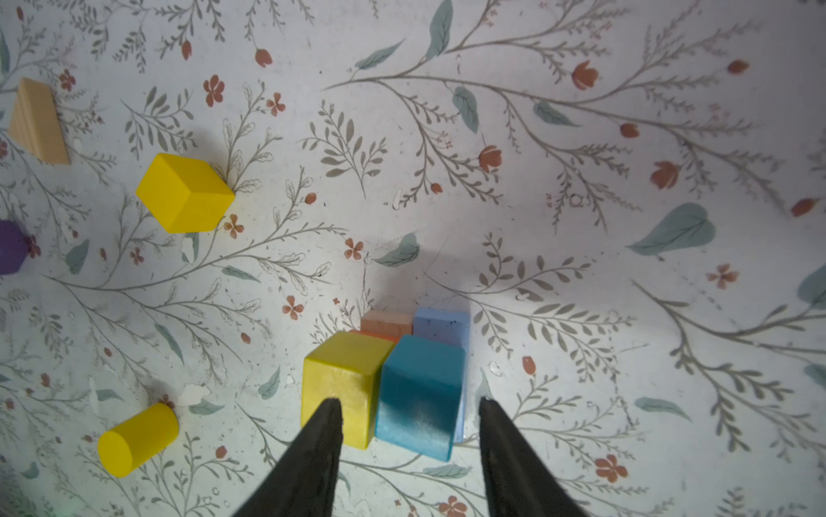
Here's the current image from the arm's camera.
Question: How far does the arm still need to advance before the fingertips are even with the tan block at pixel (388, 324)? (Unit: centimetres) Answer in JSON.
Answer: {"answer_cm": 5.8}

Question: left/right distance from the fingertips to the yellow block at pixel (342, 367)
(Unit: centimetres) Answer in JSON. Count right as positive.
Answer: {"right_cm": -2.4}

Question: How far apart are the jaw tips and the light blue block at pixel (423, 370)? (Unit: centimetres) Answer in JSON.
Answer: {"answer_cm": 1.7}

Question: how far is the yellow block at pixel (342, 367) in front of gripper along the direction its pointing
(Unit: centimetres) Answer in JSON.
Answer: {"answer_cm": 1.8}

